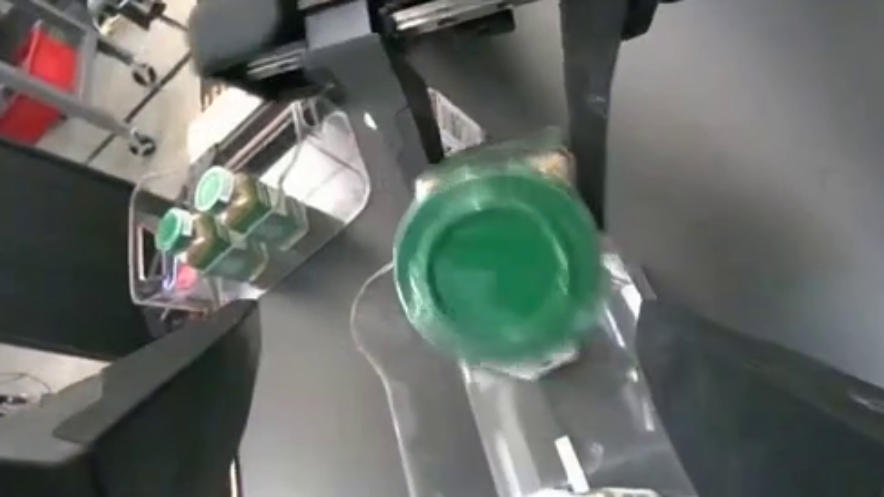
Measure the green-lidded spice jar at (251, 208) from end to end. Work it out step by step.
Real size ~ 11.5 cm
Opposite edges: (198, 182), (304, 235)
Size in the image = sqrt((304 - 198)**2 + (235 - 182)**2) = 119 px
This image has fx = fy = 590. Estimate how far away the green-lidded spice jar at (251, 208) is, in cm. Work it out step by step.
Depth = focal length * real size / size in the image = 590 * 11.5 / 119 = 57.0 cm
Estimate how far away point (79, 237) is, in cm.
168.3
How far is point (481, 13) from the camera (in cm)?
18.7
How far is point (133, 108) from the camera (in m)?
3.204
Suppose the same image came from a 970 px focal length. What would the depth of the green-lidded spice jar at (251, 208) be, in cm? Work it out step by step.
Depth = focal length * real size / size in the image = 970 * 11.5 / 119 = 93.7 cm
